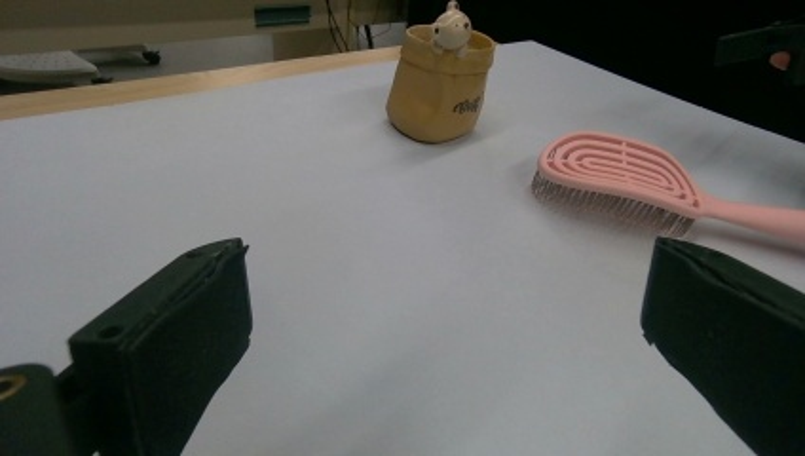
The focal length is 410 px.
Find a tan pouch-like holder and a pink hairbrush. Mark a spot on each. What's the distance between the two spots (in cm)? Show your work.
Tan pouch-like holder: pixel (433, 101), depth ≈ 32.5 cm
Pink hairbrush: pixel (610, 175), depth ≈ 28.6 cm
Gap across the image ≈ 13.6 cm
Depth gap = 32.5 - 28.6 = 3.9 cm
Total distance = √(gap across the image² + depth gap²) = √(13.6² + 3.9²) = 14.1 cm
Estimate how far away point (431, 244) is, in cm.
25.2
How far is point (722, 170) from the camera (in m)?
0.392
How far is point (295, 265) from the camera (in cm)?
22.3
